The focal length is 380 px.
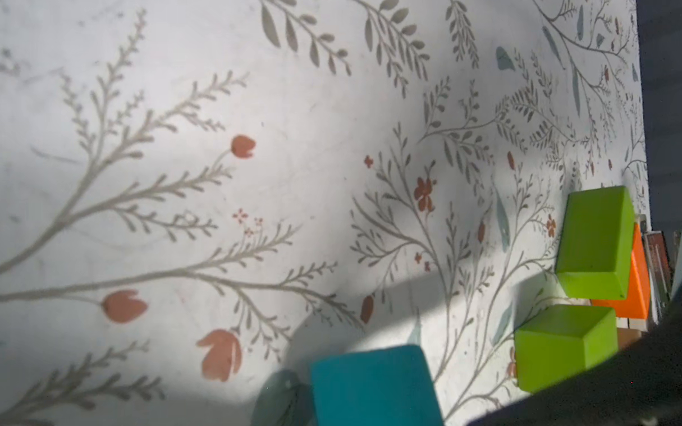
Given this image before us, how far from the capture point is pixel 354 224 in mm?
120

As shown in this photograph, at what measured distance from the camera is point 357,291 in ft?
0.389

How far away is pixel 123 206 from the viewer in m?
0.071

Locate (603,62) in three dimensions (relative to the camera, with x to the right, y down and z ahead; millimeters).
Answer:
(225, -120, 375)

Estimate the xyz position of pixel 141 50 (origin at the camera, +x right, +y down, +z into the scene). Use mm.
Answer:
(-42, -32, 77)

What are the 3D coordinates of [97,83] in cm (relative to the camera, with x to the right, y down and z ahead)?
(-4.7, -2.3, 7.0)

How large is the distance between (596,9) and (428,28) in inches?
11.36

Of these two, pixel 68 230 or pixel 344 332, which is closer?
pixel 68 230

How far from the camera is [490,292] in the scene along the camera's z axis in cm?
18.5

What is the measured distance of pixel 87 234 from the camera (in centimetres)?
6.6

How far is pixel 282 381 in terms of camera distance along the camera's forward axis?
3.72 inches

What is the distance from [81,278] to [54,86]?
0.033 meters

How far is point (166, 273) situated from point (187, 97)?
0.122ft

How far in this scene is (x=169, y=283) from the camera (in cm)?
7.6

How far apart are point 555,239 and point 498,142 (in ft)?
0.302

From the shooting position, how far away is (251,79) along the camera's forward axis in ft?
0.318

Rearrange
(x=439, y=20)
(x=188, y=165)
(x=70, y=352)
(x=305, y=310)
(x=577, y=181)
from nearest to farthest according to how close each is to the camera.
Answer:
1. (x=70, y=352)
2. (x=188, y=165)
3. (x=305, y=310)
4. (x=439, y=20)
5. (x=577, y=181)

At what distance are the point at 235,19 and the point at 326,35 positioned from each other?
0.032 meters

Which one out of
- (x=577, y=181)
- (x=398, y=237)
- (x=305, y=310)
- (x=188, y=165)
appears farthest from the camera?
(x=577, y=181)

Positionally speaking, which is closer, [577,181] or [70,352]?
[70,352]

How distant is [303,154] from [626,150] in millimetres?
432

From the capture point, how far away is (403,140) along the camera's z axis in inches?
5.67

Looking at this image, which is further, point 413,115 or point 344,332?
point 413,115
